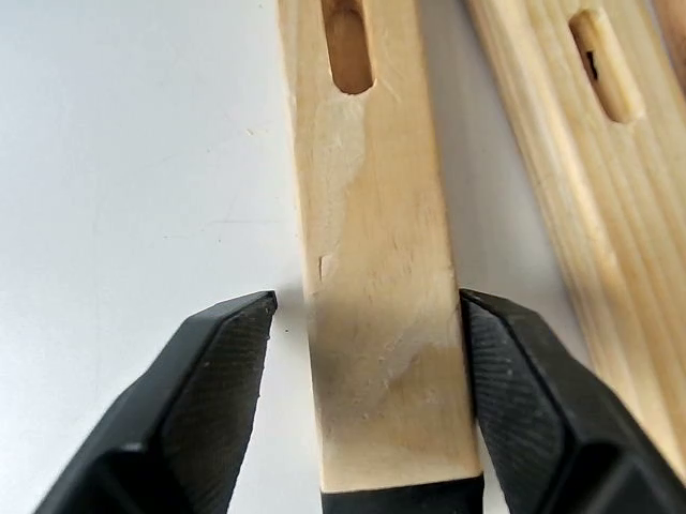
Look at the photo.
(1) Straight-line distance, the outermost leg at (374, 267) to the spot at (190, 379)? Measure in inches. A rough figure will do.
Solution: About 2 inches
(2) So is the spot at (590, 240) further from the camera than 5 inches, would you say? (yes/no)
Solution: No
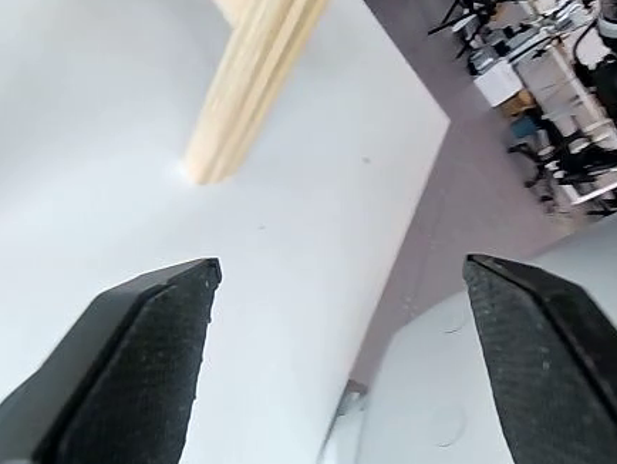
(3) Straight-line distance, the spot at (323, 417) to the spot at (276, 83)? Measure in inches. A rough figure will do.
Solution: About 8 inches
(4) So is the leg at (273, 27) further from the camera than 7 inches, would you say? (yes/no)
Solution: Yes
